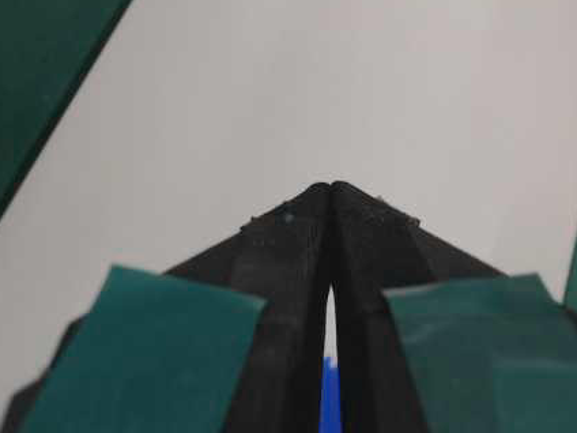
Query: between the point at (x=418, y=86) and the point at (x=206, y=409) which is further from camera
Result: the point at (x=418, y=86)
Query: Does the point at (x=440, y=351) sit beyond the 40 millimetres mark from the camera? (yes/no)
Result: yes
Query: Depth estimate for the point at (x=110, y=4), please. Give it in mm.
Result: 371 millimetres
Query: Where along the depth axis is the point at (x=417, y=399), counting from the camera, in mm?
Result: 73 millimetres
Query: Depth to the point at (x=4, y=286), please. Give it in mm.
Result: 309 millimetres
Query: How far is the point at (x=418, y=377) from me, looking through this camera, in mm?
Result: 75 millimetres
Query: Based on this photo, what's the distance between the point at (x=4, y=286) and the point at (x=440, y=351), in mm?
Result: 258 millimetres
